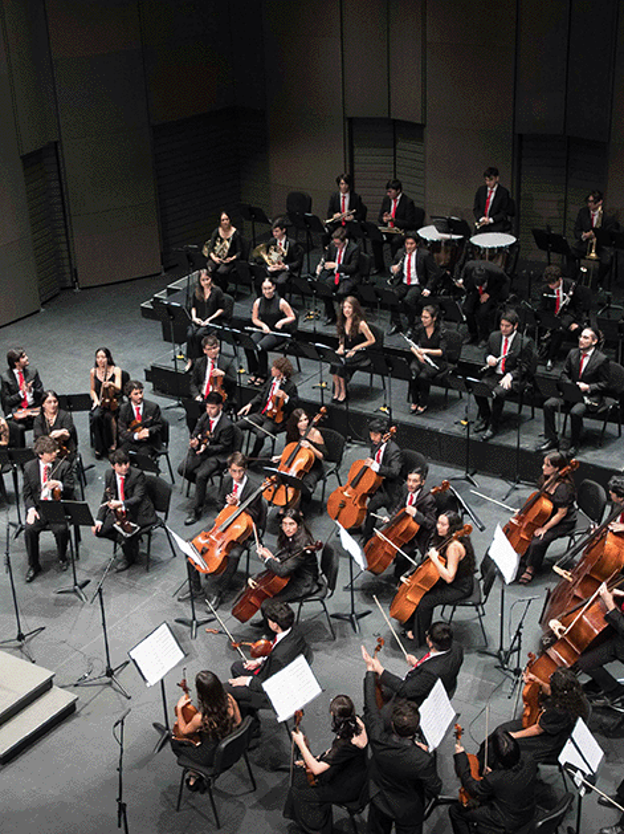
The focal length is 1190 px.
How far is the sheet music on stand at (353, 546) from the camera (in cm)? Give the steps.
Edges: (336, 522), (364, 570)
Physical size ≈ 43.7 cm
Size in the image = √((364 - 336)² + (570 - 522)²) = 56 px
Distance from the camera = focal length × physical size / size in the image = 1190 × 43.7 / 56 = 928.6 cm
